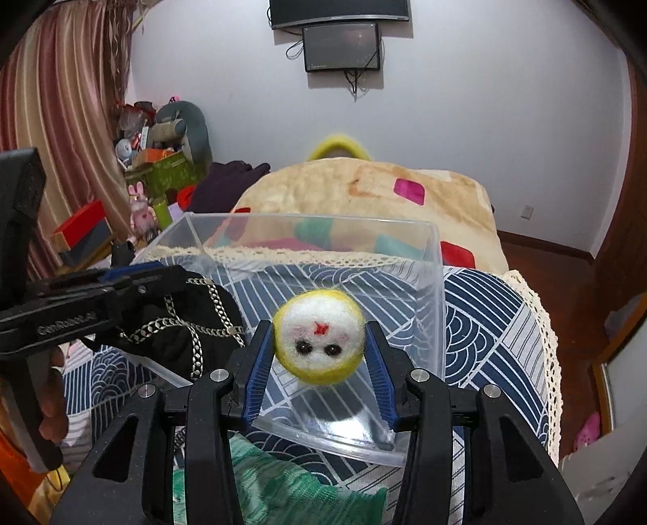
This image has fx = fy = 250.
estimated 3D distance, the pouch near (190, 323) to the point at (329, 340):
9.5 centimeters
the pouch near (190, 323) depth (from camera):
14.5 centimeters
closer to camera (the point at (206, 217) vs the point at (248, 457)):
the point at (248, 457)
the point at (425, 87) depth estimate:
96.7 centimeters
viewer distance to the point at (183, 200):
98.6 centimeters
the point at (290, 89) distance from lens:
116.1 centimeters
